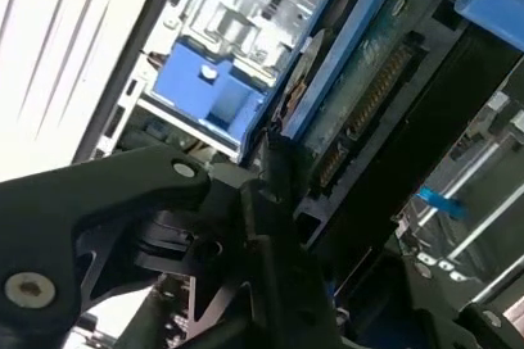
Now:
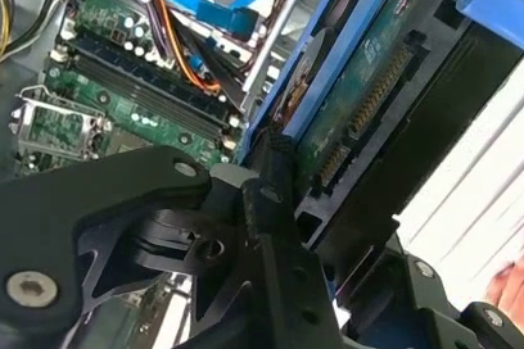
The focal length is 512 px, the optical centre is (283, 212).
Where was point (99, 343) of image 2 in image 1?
out of view
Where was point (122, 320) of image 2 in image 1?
out of view
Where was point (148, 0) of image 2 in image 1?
hidden
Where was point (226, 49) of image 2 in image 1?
hidden
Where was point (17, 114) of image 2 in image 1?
hidden
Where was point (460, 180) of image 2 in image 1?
hidden
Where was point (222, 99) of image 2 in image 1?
hidden
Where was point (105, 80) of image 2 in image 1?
hidden
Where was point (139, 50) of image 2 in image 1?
hidden
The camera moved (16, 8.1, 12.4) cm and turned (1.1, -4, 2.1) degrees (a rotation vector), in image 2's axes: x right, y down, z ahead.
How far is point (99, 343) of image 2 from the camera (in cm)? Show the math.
Match in image 1: out of view, so can't triangulate
Depth ~ 42.4 cm
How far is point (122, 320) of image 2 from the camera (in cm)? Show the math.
Match in image 1: out of view, so can't triangulate
Depth ~ 46.1 cm
